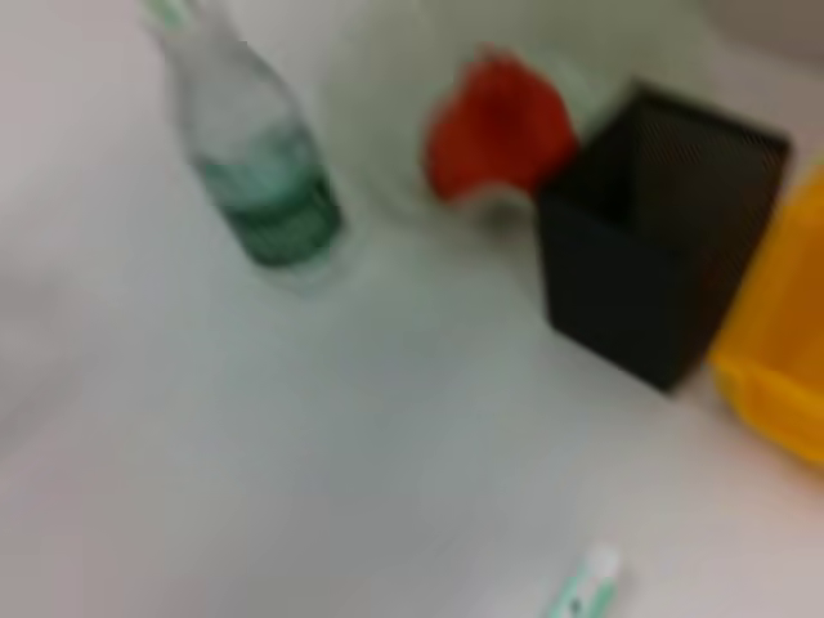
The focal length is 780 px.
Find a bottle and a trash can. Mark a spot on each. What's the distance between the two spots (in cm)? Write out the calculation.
Bottle: pixel (250, 147), depth ≈ 36.4 cm
Trash can: pixel (653, 222), depth ≈ 38.2 cm
Offset in the image plane ≈ 19.5 cm
Depth offset = 38.2 - 36.4 = 1.8 cm
Distance = √(offset in the image plane² + depth offset²) = √(19.5² + 1.8²) = 19.6 cm
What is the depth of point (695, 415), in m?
0.36
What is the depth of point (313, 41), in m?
0.62
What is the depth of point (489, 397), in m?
0.39
